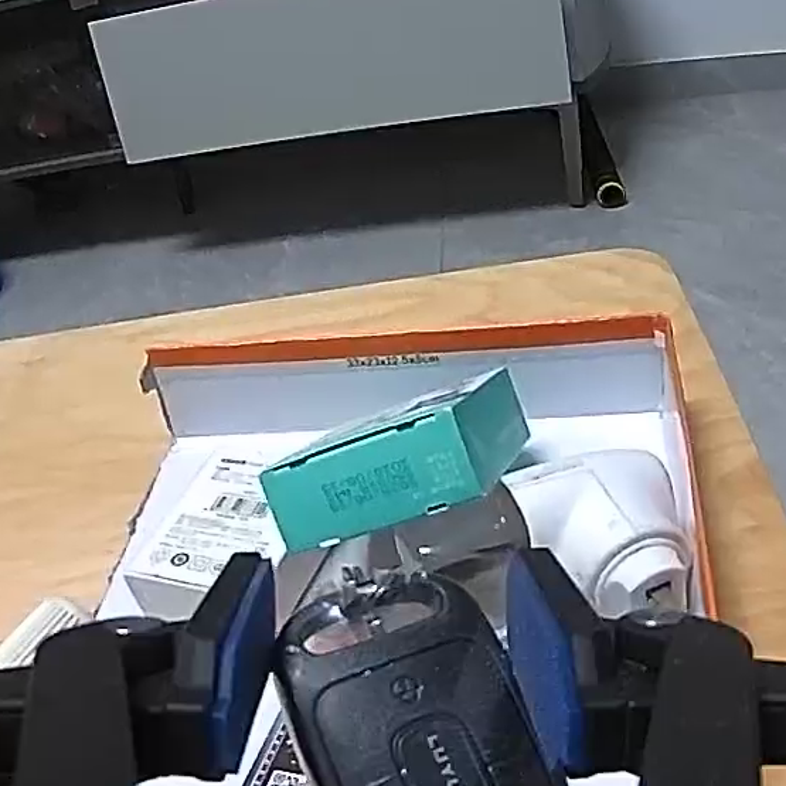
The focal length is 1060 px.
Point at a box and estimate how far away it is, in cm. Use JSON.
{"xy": [428, 452], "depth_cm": 31.8}
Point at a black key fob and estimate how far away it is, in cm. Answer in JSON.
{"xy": [412, 727], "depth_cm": 10.9}
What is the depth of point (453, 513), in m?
0.33
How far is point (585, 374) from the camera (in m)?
0.43
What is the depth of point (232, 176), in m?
1.73
